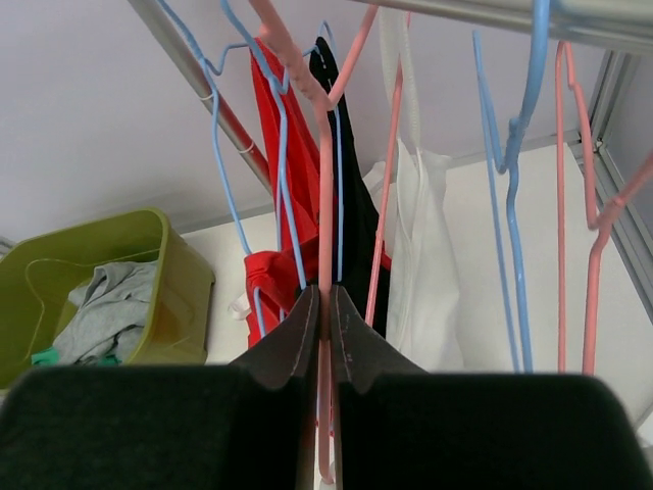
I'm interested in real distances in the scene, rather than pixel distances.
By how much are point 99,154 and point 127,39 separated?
239 millimetres

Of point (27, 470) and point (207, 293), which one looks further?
point (207, 293)

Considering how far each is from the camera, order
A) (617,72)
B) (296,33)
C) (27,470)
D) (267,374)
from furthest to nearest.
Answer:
(617,72), (296,33), (267,374), (27,470)

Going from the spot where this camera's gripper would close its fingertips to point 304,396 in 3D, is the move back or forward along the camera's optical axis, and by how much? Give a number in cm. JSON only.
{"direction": "back", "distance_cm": 8.2}

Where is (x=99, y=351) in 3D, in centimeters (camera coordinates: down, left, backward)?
(15.6, 35.1, -60.6)

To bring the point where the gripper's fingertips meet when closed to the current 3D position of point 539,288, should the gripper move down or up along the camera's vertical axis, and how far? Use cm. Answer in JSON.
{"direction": "down", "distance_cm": 3.5}

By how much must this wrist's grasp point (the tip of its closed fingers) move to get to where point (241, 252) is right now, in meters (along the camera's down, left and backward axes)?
(-0.013, 0.161, -0.602)

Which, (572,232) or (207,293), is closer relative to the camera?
(572,232)

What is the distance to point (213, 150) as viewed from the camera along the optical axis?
0.669 metres

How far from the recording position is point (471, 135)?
658 mm

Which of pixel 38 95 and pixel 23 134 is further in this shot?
pixel 23 134

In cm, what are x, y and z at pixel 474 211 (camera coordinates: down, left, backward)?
(-6.1, -23.5, -63.5)

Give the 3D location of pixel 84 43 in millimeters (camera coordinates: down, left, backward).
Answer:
(-264, 311, -503)

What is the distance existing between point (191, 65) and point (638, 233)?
61.4 cm

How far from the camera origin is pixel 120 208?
0.797 meters

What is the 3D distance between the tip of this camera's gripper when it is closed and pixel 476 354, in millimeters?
451

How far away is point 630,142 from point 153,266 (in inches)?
30.58

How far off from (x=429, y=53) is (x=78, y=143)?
56.3 centimetres

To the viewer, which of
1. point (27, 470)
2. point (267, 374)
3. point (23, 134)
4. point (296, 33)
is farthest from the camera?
point (23, 134)

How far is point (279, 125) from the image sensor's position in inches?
17.59

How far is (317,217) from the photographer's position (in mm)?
466

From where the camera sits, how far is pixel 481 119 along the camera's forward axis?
2.073 feet

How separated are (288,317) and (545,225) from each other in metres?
0.585

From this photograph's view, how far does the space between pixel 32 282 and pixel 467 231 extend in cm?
79.7

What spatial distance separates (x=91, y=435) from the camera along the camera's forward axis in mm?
31

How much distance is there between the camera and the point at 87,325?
2.041 ft

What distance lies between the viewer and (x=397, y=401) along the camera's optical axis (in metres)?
0.032
